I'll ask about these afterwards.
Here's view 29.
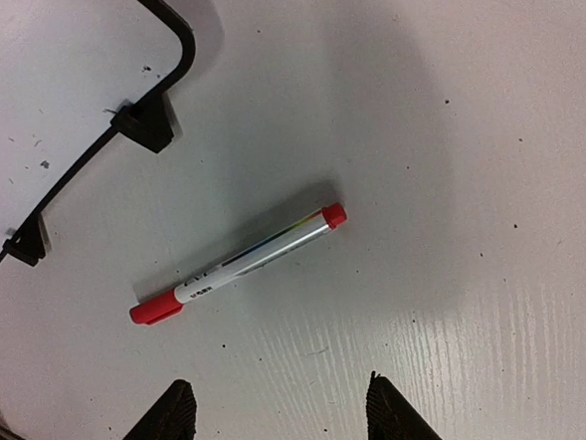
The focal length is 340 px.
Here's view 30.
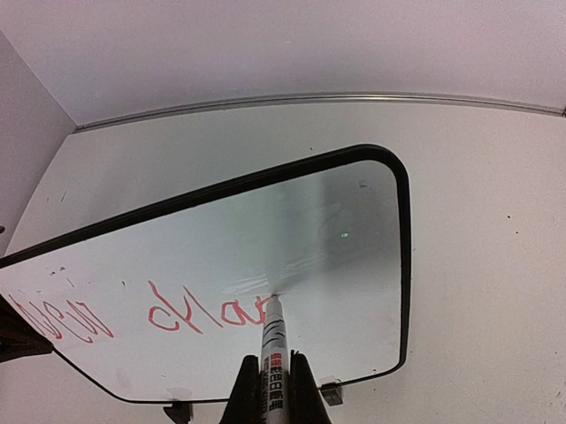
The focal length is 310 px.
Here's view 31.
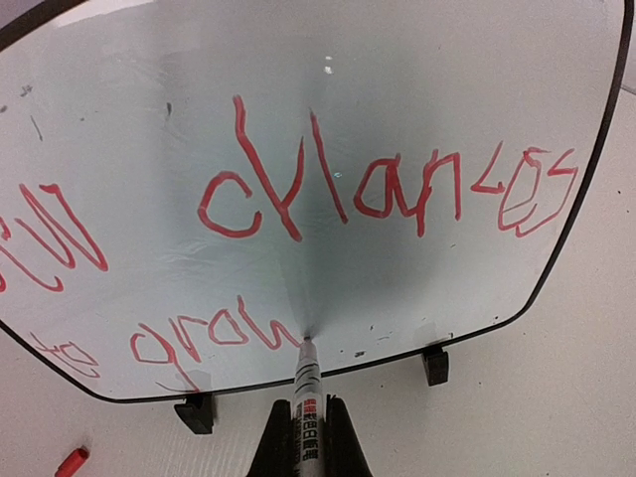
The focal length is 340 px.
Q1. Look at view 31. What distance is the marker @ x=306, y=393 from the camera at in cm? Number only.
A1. 9.2

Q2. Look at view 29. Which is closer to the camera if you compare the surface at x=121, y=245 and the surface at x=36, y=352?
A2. surface at x=121, y=245

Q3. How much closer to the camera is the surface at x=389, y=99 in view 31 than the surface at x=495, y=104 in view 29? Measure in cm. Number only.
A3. 4.4

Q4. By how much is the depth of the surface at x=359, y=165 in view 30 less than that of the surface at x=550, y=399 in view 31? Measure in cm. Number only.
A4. 6.8

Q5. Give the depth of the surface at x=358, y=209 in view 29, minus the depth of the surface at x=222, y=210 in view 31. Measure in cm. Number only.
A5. 4.9

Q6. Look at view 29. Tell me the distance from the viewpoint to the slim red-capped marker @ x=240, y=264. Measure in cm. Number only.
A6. 17.0

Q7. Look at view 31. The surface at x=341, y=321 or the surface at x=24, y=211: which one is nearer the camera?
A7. surface at x=24, y=211

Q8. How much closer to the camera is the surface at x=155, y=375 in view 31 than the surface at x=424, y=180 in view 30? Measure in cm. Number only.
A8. 17.1

